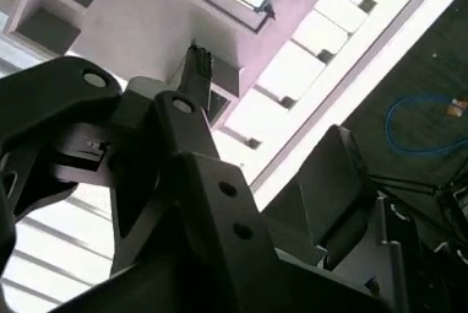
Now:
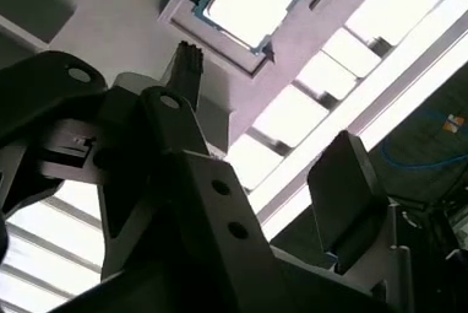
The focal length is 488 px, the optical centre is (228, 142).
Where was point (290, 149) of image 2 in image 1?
[294, 101]
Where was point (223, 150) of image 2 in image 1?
[235, 95]
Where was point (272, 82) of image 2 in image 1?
[274, 39]
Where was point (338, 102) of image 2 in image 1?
[333, 56]
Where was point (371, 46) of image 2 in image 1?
[358, 4]
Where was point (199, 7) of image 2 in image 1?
out of view
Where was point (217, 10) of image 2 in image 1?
out of view
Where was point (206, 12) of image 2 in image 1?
out of view
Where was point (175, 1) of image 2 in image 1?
out of view
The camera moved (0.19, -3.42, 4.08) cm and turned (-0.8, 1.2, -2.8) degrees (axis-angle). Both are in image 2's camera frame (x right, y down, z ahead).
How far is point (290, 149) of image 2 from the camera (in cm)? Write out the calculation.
In image 1: (294, 101)
Lens distortion: small
With the camera's turn undone = (294, 101) rotated by (0.8, -1.2, 2.8) degrees = (286, 97)
Shift in y = 97 − 149 = -52 px
Pixels from centre = 97 − 142 = -45 px
Depth = (focal length × move down − pixels from centre × move ahead) / shift = (488 × (-3.42) − (-45) × 4.08) / (-52) = (-1668.96 − (-183.6)) / (-52) = -1485.36 / (-52) = 28.6 cm
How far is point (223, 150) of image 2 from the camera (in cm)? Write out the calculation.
In image 1: (235, 95)
Lens distortion: small
With the camera's turn undone = (235, 95) rotated by (0.8, -1.2, 2.8) degrees = (227, 88)
Shift in y = 88 − 150 = -62 px
Pixels from centre = 88 − 142 = -54 px
Depth = (focal length × move down − pixels from centre × move ahead) / shift = (488 × (-3.42) − (-54) × 4.08) / (-62) = (-1668.96 − (-220.32)) / (-62) = -1448.64 / (-62) = 23.4 cm
